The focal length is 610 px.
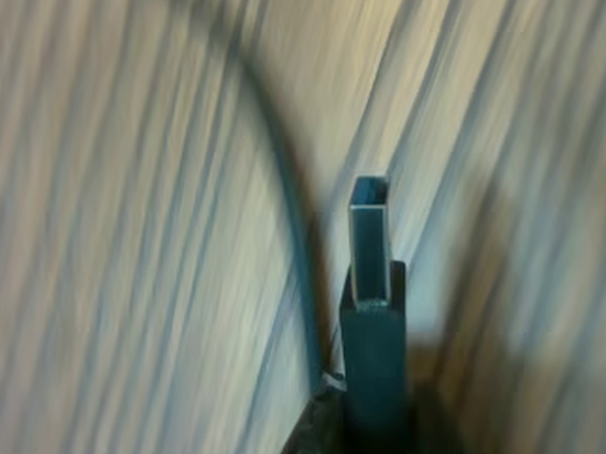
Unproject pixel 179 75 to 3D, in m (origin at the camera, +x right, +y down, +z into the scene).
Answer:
(-0.028, -0.036, 0.147)

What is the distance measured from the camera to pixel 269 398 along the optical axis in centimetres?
13.3

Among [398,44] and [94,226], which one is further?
[94,226]

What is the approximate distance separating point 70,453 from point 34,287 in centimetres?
3.9

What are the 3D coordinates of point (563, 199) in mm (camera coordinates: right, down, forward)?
(51, -5, 112)

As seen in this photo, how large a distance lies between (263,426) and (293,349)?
0.017 m

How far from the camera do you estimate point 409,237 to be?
0.123 m

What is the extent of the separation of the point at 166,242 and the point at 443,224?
0.064 meters

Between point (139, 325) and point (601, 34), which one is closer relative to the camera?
point (601, 34)

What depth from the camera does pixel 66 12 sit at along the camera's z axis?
0.161 m

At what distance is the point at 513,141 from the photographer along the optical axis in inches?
4.58

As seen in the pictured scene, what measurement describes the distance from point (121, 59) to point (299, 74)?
1.85 inches

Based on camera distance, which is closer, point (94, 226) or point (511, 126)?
point (511, 126)

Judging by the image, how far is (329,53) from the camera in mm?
132

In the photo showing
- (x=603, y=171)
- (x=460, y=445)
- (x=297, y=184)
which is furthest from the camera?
(x=297, y=184)

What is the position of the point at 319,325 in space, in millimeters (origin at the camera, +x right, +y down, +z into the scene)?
(4, 20, 130)

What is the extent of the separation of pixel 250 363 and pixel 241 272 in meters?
0.019

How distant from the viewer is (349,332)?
0.079m

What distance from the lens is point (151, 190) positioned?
148mm

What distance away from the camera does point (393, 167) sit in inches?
4.94

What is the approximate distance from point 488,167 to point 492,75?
19 mm

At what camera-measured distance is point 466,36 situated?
0.121 metres

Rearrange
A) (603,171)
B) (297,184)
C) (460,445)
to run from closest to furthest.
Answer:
(460,445) → (603,171) → (297,184)
